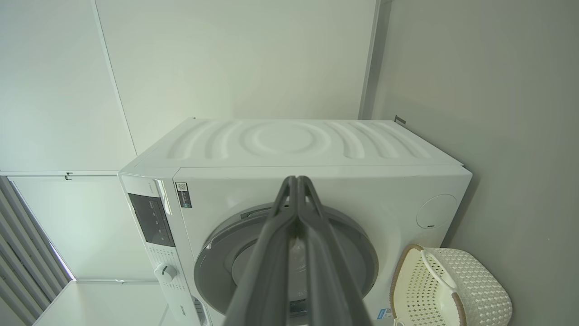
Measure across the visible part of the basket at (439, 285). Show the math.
Physical size ≈ 26.0 cm
Edges: (391, 285), (501, 285)
Size in the image = 501 - 391 = 110 px
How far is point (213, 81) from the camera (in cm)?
89.9
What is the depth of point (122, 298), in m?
1.207
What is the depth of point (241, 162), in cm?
45.1
